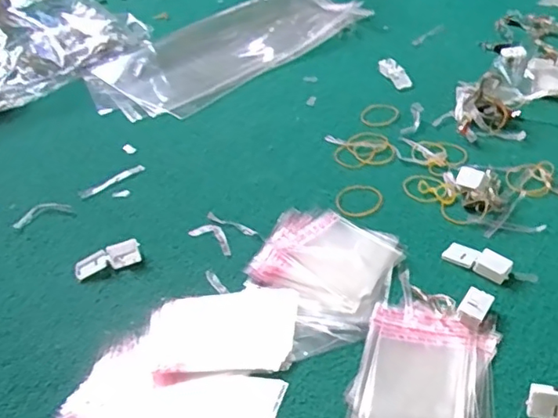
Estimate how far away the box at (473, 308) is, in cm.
42.0
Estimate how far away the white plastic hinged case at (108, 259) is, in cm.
49.3
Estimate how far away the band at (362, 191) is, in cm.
53.3
